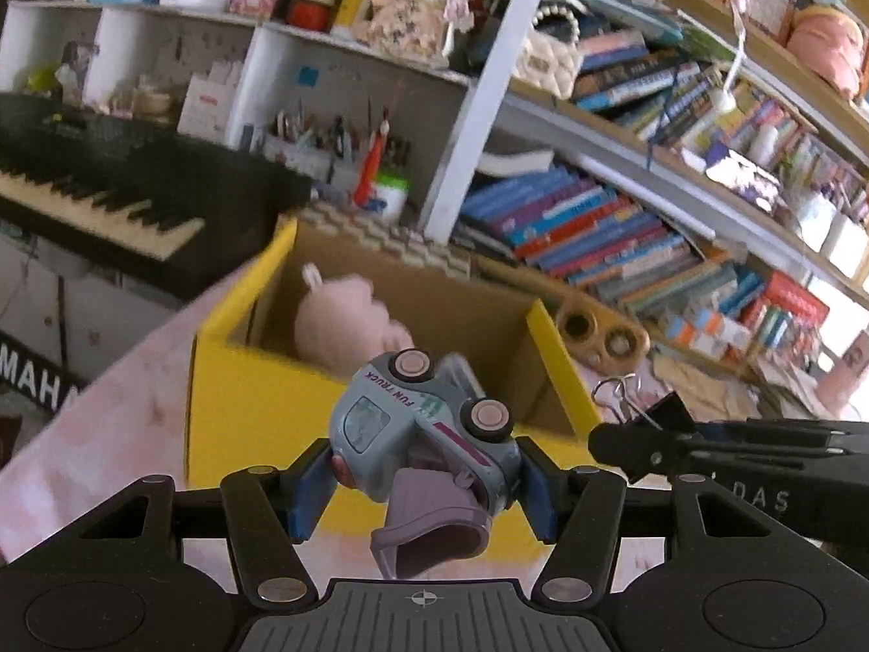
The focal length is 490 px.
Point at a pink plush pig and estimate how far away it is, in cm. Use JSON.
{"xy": [338, 321], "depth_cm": 37.0}
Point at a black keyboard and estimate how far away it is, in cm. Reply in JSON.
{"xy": [68, 175], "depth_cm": 55.2}
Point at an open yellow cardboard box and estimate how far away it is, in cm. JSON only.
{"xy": [250, 402], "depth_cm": 23.2}
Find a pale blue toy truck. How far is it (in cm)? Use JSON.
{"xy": [419, 435], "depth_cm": 12.5}
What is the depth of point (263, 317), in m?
0.370
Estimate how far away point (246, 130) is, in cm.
80.4
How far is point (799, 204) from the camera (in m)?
0.645
